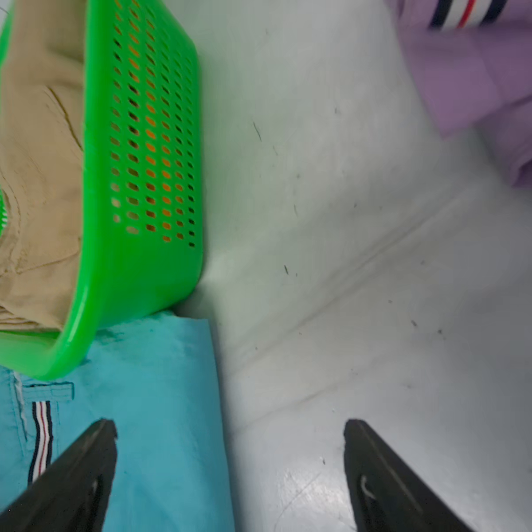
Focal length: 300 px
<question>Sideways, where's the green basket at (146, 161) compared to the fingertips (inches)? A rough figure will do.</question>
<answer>2 to the left</answer>
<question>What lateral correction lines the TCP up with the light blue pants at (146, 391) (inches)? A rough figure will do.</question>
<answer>2 to the left</answer>
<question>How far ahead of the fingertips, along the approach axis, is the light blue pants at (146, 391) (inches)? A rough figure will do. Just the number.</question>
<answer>3</answer>
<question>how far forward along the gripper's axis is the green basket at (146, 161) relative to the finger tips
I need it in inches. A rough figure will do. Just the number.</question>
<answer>4</answer>
